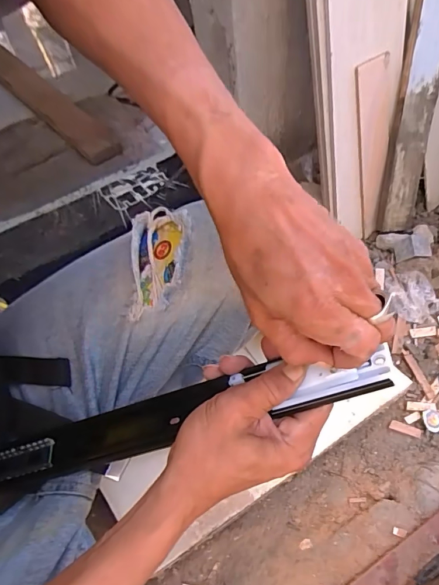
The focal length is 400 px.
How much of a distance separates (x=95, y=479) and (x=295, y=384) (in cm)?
20.7

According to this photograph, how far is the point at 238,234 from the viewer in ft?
0.790

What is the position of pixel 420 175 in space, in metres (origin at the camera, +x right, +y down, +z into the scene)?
(0.411, -0.222, 0.840)

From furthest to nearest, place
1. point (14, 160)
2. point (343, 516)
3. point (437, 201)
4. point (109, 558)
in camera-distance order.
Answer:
point (14, 160), point (437, 201), point (343, 516), point (109, 558)

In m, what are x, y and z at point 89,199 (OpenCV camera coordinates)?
(-0.234, -0.151, 0.910)

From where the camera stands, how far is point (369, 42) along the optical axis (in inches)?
28.64

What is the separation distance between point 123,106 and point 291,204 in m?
0.962

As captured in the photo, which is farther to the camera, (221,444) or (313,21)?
(313,21)

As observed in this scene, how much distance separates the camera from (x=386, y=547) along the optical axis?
0.453 m

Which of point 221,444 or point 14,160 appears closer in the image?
point 221,444

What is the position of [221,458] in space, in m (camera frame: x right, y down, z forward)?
(0.001, 0.106, 0.240)

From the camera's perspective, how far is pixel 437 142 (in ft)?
2.753

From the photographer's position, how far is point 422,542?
43.6 cm

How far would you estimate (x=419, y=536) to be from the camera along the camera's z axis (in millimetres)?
444

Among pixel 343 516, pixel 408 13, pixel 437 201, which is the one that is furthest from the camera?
pixel 437 201

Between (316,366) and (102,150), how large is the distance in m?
0.839

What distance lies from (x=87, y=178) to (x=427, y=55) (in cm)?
66.5

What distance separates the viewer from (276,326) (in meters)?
0.249

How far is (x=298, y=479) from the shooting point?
0.555 m

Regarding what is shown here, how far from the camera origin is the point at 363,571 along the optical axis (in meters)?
0.436

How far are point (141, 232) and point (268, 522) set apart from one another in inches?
16.88
